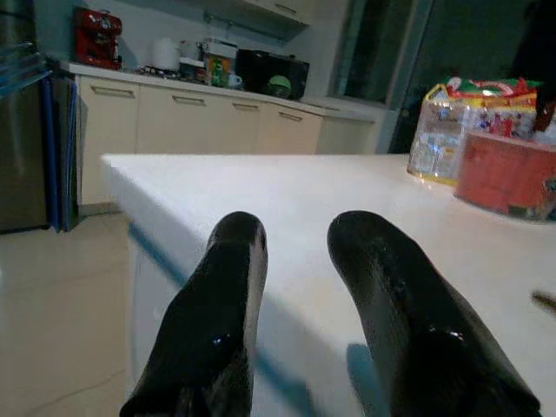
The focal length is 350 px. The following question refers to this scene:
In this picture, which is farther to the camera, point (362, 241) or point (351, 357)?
point (351, 357)

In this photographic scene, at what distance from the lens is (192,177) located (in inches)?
12.47

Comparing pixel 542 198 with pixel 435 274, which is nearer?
pixel 435 274

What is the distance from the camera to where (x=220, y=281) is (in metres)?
0.066

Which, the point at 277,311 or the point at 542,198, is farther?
the point at 542,198

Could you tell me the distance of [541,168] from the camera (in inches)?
14.47

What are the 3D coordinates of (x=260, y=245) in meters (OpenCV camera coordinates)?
(-0.004, 0.011, 0.090)

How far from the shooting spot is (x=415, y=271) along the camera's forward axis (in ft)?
0.229

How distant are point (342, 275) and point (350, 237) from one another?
0.018 m

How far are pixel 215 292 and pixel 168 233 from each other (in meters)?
0.177

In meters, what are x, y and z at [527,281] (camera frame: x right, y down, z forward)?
(0.165, 0.052, 0.229)

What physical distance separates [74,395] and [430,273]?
3.497ft

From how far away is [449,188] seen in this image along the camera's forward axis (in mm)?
504

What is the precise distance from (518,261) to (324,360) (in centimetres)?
21.1

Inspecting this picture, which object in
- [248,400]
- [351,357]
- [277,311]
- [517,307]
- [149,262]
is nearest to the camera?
[248,400]

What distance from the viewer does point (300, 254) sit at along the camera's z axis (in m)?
0.202

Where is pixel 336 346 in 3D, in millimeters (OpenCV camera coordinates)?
(23, 56, 137)

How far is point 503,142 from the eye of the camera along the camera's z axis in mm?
380

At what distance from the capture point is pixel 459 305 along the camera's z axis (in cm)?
6.4

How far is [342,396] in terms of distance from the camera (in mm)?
132

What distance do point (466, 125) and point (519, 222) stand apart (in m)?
0.172

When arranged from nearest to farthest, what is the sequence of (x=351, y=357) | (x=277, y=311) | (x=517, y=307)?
1. (x=351, y=357)
2. (x=277, y=311)
3. (x=517, y=307)

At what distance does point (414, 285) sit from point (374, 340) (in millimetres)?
23
